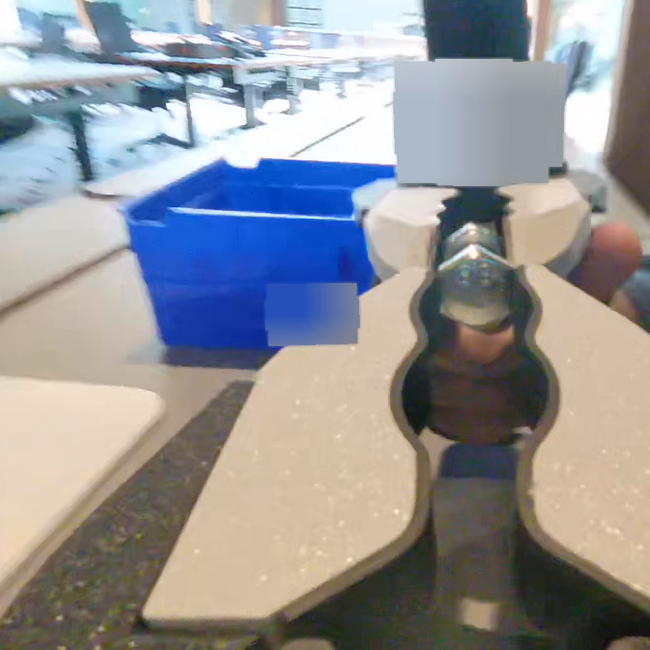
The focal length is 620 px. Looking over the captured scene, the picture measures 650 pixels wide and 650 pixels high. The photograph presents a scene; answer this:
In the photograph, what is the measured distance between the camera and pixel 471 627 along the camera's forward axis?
9.42 inches

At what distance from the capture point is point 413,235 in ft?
0.55

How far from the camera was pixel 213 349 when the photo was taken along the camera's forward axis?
481mm

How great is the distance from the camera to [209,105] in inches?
199.90

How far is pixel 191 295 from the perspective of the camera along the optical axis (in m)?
0.46

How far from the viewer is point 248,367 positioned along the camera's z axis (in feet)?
1.48

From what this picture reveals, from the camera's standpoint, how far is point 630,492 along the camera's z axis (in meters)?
0.07
